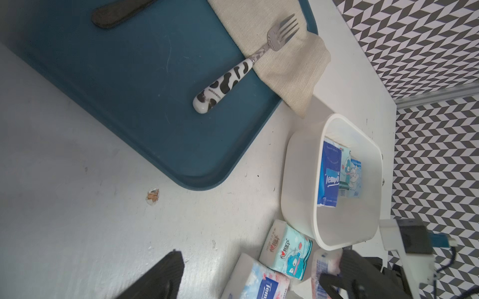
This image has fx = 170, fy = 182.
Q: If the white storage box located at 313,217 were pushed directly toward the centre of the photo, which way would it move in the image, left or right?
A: left
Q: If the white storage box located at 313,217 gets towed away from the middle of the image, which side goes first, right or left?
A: right
